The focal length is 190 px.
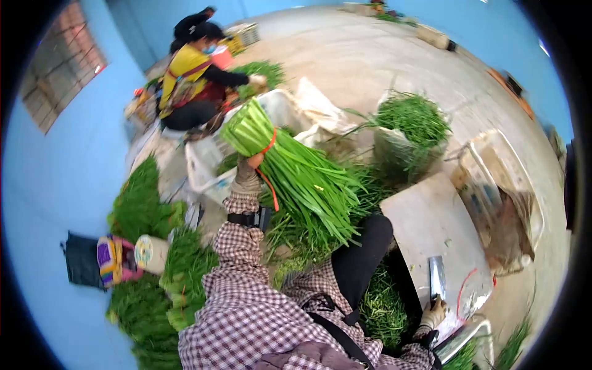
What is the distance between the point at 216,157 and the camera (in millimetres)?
1216

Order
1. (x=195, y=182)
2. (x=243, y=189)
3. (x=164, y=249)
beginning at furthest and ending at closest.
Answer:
(x=164, y=249), (x=195, y=182), (x=243, y=189)

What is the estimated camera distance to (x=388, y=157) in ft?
3.317

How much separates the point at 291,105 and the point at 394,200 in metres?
0.761

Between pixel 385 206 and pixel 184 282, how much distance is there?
3.544 feet

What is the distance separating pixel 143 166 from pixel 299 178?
1.735 meters

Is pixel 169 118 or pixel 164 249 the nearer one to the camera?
pixel 164 249

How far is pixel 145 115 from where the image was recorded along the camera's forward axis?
71.08 inches

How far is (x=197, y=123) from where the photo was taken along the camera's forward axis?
0.970 m

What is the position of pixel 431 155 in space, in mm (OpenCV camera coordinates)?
(781, -176, 825)

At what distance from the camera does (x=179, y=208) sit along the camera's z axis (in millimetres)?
1101

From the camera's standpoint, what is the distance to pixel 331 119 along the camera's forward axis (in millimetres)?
1120

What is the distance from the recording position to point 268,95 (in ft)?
3.475

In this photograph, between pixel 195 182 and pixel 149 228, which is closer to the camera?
pixel 195 182

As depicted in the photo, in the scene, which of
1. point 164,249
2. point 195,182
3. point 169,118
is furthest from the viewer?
point 169,118

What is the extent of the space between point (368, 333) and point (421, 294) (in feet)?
0.785

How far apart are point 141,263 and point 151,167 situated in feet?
3.172

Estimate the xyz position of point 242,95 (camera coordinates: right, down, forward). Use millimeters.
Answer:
(-349, -663, 1223)

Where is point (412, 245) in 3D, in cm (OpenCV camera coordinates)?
(46.1, 22.0, 58.2)

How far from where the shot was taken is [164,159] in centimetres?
147.6

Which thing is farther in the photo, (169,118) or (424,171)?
(169,118)

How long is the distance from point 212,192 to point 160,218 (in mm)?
604

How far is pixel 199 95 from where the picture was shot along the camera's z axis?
1.027 m
